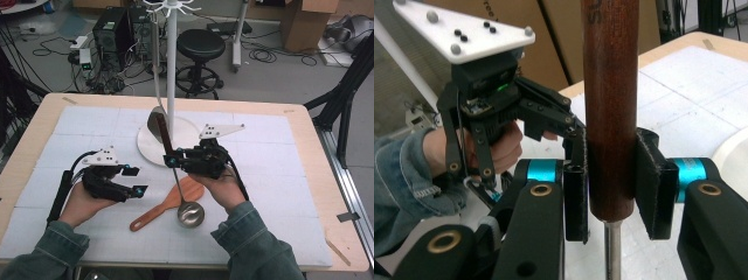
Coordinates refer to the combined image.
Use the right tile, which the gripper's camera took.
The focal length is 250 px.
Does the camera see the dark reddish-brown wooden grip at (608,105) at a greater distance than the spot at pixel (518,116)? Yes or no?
No.
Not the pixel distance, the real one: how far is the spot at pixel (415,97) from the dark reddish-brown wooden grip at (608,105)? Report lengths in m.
Estimated: 2.918 m.
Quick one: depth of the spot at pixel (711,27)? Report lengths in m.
It's roughly 1.213 m from the lens.
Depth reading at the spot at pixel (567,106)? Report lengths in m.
Close to 0.227 m.
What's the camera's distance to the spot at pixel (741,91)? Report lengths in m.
It's roughly 0.344 m from the lens.
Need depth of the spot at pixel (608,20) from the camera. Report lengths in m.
Roughly 0.073 m.
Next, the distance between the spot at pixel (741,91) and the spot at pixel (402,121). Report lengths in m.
It's about 2.980 m.
